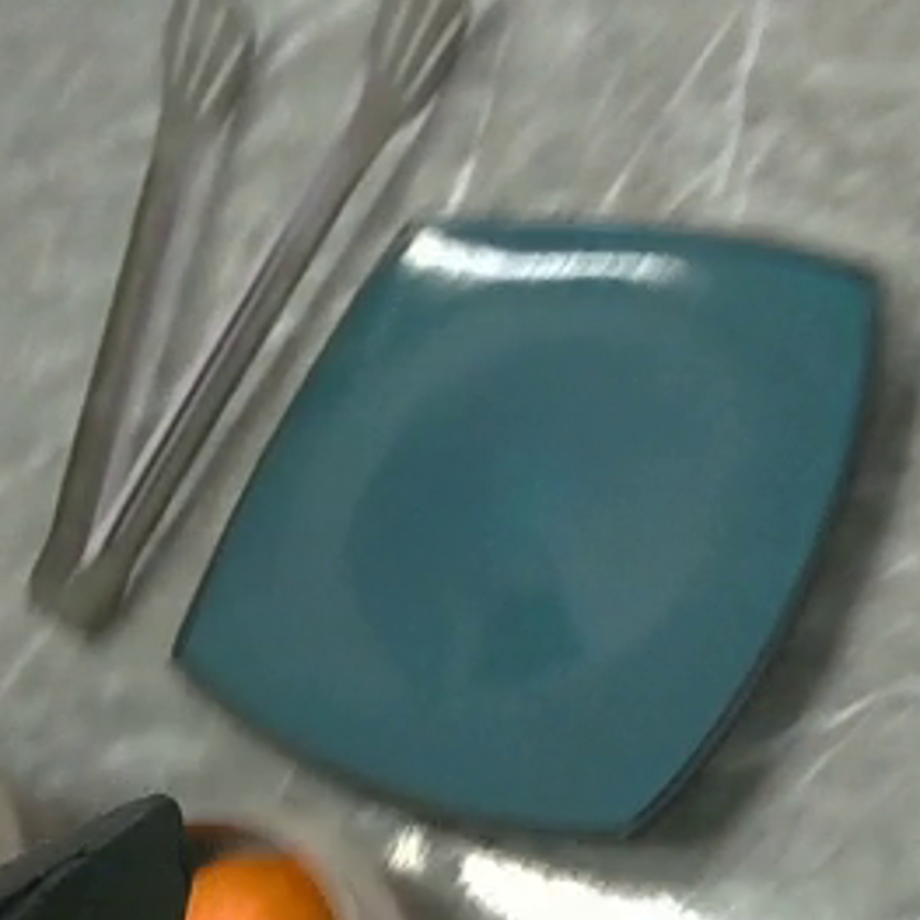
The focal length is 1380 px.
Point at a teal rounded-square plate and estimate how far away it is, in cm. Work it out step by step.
Position in the image: (512, 568)
Opposite edges: (402, 801), (666, 230)
Size in the image = √((666 − 402)² + (801 − 230)²) = 629 px
Real size ≈ 18.3 cm
Distance = focal length × real size ÷ size in the image = 1380 × 18.3 ÷ 629 = 40.1 cm
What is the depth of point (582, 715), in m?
0.354
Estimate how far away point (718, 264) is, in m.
0.392
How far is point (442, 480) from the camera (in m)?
0.408
